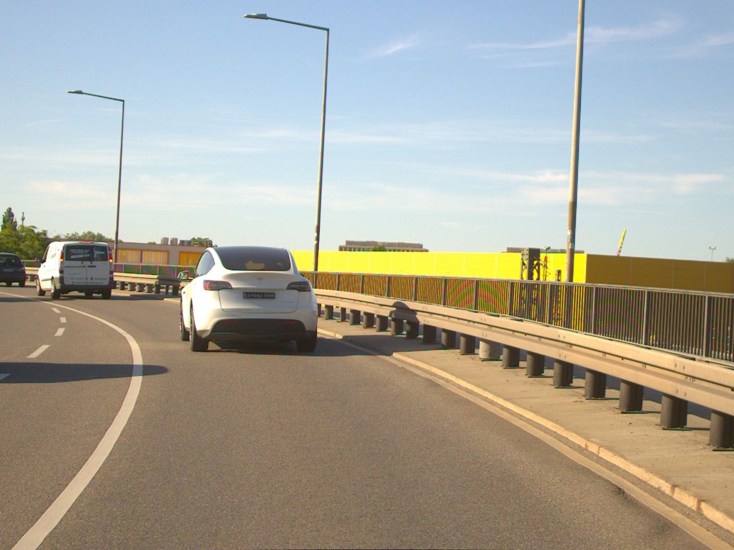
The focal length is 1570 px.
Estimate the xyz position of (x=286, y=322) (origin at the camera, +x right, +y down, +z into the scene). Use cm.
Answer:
(-117, 69, 2282)

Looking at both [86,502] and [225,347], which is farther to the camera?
[225,347]

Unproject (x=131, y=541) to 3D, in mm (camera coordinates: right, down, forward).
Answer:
(-1219, 1371, 8131)

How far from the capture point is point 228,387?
16.9 metres

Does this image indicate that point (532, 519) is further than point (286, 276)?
No

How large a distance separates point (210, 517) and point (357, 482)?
165 centimetres

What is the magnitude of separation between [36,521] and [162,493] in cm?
115

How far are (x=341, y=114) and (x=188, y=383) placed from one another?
31554 millimetres

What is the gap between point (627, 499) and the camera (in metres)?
9.51

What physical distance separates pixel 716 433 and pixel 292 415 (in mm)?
3921

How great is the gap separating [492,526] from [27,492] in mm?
2910

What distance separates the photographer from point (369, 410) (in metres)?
14.8

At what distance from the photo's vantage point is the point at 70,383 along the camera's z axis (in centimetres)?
1728

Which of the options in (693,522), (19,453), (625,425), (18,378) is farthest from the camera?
(18,378)

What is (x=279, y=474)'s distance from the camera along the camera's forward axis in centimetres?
1055

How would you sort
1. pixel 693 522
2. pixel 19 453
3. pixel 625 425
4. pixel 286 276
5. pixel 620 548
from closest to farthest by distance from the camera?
pixel 620 548 < pixel 693 522 < pixel 19 453 < pixel 625 425 < pixel 286 276

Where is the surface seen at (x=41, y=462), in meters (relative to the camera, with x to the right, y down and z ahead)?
(-2.26, 1.29, 10.92)

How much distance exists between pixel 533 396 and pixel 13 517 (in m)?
7.88

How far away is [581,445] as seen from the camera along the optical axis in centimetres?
1233

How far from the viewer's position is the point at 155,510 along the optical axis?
913 cm

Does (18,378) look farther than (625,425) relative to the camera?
Yes

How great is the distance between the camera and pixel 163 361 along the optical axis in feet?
66.6

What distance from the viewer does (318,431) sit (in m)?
13.1
